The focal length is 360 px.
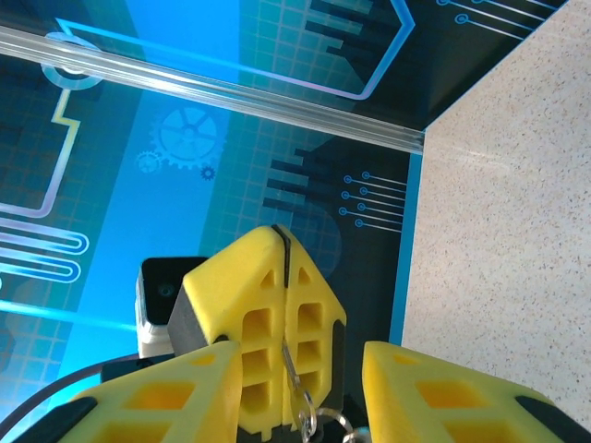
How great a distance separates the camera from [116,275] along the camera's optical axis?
68.6 cm

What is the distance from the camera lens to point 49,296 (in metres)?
0.661

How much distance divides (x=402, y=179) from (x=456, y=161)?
0.212m

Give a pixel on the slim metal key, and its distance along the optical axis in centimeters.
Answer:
(296, 381), 11.6 centimeters

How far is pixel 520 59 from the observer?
0.489 meters

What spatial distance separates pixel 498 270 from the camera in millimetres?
447

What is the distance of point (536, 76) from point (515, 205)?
0.551ft

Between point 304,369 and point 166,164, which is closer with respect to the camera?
point 304,369

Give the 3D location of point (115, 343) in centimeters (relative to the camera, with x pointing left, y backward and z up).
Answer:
(33.5, -66.4, -22.0)

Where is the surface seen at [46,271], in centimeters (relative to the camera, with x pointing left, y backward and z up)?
(46.7, -66.8, -8.7)

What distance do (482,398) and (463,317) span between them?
486 millimetres

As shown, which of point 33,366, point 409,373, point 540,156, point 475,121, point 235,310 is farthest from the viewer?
point 33,366

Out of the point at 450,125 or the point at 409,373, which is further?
the point at 450,125

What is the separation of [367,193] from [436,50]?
31.5cm

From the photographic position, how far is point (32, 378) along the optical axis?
63.3cm

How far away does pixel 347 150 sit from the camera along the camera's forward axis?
80.7cm

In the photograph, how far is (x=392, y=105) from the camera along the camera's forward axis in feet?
2.403

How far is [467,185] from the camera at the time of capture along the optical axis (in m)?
0.555
